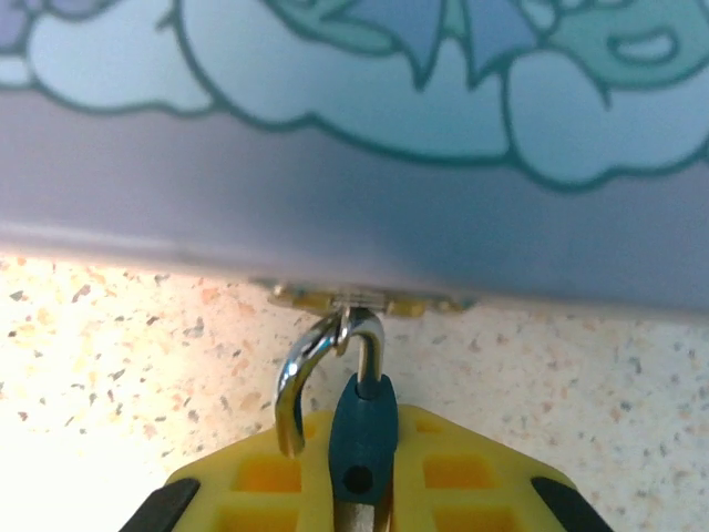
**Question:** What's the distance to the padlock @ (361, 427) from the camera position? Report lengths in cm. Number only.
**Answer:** 7.5

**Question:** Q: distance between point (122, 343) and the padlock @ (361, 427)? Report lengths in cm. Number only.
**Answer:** 6.1

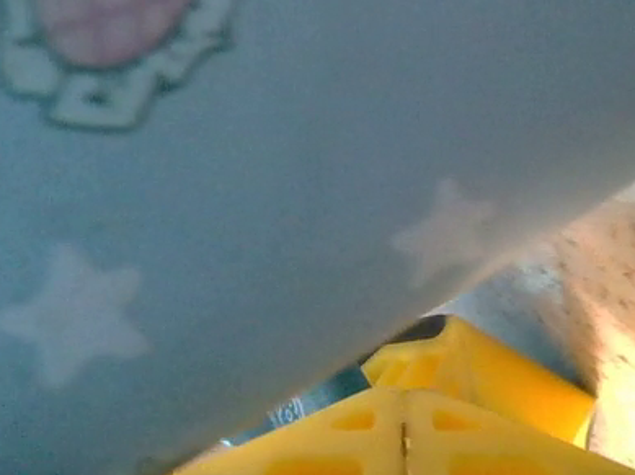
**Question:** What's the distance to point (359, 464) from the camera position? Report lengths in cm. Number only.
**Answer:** 7.1

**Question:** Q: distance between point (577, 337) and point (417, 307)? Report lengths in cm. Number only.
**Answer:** 7.6

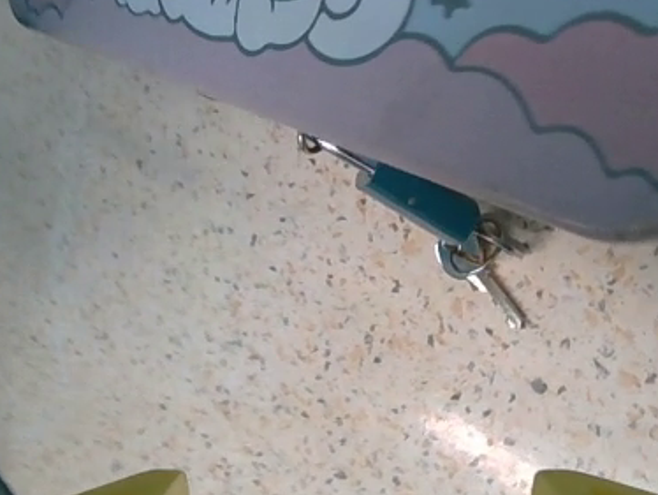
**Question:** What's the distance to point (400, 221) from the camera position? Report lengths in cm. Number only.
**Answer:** 18.3

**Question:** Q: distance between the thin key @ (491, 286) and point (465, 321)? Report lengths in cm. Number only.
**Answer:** 1.2

